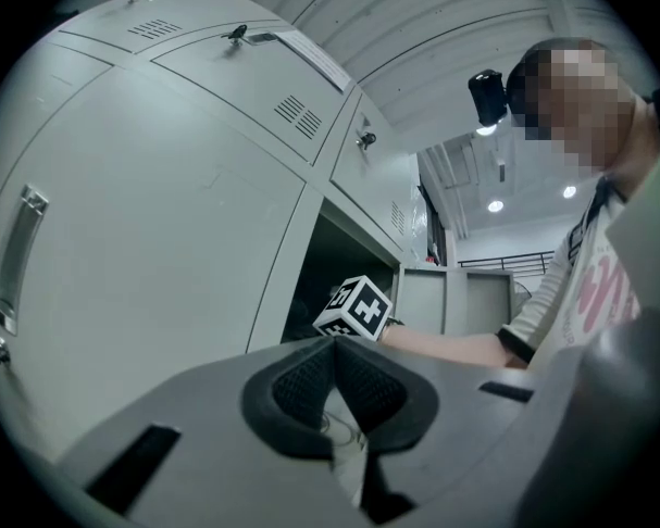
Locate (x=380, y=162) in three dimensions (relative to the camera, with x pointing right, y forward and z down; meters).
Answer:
(0.114, 0.329, -0.233)

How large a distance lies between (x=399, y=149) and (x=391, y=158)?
134 mm

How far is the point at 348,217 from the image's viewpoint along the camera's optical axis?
238 millimetres

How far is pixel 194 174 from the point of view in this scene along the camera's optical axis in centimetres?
10.3

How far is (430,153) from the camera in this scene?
320.8 cm

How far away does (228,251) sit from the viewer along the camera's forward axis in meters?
0.124

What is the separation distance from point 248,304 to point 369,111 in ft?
1.755

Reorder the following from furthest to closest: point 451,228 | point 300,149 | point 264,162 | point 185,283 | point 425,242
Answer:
point 451,228 > point 425,242 > point 300,149 > point 264,162 > point 185,283

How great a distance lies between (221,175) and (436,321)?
400mm

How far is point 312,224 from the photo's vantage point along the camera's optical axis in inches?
7.33

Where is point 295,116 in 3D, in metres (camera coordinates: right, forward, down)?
(-0.049, 0.178, -0.205)

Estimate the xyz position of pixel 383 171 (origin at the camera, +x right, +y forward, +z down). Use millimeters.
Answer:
(122, 334, -213)

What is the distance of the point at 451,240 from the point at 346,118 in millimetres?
6413

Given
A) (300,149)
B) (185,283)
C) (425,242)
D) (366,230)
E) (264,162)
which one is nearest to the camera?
(185,283)

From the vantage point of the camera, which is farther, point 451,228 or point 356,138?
point 451,228

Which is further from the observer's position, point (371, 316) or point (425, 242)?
point (425, 242)

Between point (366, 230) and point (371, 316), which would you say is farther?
point (366, 230)

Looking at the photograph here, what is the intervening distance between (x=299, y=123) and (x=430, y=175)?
469.1 cm

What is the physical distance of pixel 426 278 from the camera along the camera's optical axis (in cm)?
32.4

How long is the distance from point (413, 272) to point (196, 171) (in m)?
0.395

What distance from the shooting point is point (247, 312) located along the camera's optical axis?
0.130 m

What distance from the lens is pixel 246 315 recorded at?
5.07 inches

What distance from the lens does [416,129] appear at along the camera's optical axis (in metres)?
0.986
